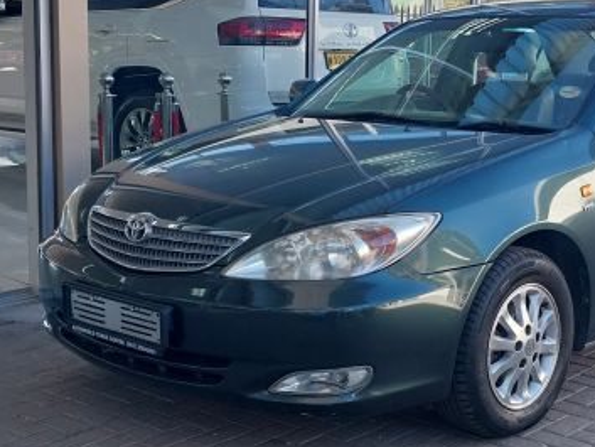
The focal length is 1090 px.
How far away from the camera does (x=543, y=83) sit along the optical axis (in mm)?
4636

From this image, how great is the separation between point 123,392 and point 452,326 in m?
1.59

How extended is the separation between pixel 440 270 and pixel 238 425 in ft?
3.57

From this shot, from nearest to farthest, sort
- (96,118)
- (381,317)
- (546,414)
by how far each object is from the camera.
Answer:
(381,317)
(546,414)
(96,118)

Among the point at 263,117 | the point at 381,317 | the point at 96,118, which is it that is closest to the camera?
the point at 381,317

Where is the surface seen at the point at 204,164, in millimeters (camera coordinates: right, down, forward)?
(-355, -230, 4342)

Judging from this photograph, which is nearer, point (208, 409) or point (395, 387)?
point (395, 387)

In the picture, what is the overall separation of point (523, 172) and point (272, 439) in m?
1.37

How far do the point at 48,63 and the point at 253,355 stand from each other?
2.82 metres

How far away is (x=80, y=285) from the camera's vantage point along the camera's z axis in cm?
418

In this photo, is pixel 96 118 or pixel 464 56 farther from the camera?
pixel 96 118

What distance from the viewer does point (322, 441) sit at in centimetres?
408

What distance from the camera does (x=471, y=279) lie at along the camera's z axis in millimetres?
3770

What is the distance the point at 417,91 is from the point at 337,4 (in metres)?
3.38

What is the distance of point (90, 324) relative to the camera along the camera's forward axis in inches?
164

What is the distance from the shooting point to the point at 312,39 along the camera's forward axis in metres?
8.01

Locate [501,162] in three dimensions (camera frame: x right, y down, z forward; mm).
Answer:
(759, -227, 4019)

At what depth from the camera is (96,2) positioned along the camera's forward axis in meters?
6.78

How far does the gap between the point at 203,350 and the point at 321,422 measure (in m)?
0.73

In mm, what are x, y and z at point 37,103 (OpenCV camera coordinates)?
(-1343, -626, 5952)

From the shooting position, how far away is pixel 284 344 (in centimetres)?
363

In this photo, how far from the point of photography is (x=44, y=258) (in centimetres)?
450
